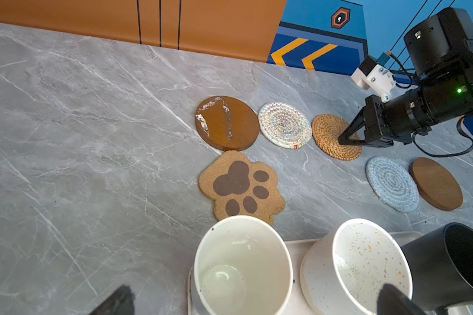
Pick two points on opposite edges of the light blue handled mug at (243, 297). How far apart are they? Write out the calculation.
Physical size ≈ 7.7 cm
Endpoints: (192, 294), (288, 300)
Size in the image = √((288 − 192)² + (300 − 294)²) = 96 px
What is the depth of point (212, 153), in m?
0.39
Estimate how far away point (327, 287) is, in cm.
25.0
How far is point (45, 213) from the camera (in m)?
0.28
